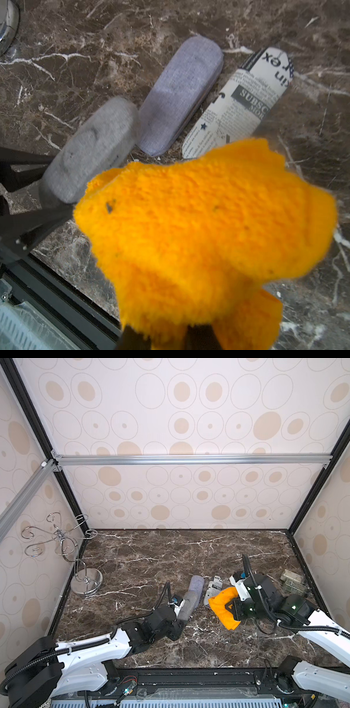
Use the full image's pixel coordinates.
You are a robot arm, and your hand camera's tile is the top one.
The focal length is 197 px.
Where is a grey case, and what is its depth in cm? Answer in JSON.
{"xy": [91, 151], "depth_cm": 20.3}
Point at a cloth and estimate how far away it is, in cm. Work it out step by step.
Location: (207, 227)
Edges: (104, 275), (335, 228)
Apparent span = sqrt((335 - 104)^2 + (275 - 228)^2) = 236 px
Real span ≈ 8.4 cm
Distance from the camera = focal length * real span / apparent span = 197 * 8.4 / 236 = 7.0 cm
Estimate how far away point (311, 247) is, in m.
0.065
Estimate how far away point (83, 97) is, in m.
0.349
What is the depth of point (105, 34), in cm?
35.1
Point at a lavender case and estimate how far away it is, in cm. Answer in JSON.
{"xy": [183, 97], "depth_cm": 25.2}
